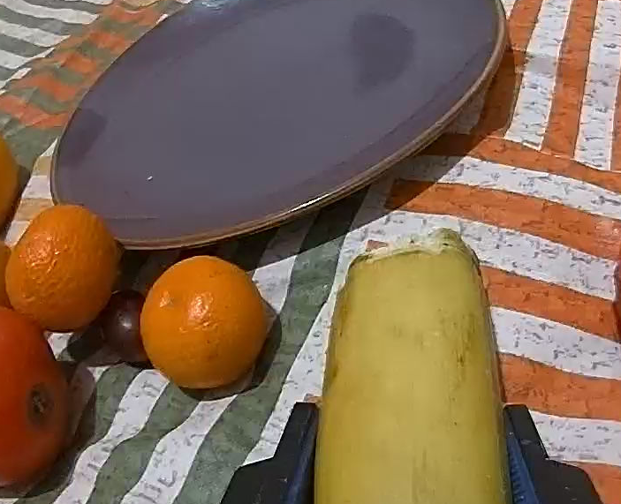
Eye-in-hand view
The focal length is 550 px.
> what is distance of point 221,161 to the camera
A rough figure will do. Say it as you would aloud.
one hundred ninety-nine millimetres
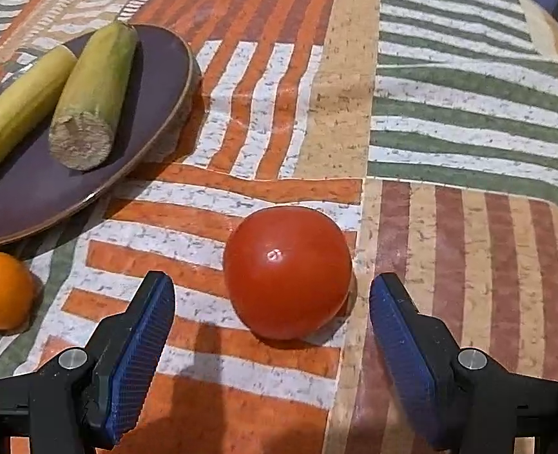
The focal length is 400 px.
> what is distance of point 83,95 to the camera
A rough figure will do. Say it as you would aloud.
one hundred seventy-six millimetres
